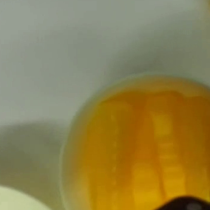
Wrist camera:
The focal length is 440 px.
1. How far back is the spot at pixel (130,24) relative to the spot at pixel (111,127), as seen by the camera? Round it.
around 3 cm
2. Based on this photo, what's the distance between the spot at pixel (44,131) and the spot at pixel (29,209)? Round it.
around 4 cm
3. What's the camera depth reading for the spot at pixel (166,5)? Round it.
around 20 cm
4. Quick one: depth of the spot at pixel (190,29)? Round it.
around 20 cm
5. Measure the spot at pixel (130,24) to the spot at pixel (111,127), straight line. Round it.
around 6 cm
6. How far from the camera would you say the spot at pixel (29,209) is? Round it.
around 19 cm
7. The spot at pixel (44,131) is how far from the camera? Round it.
around 22 cm
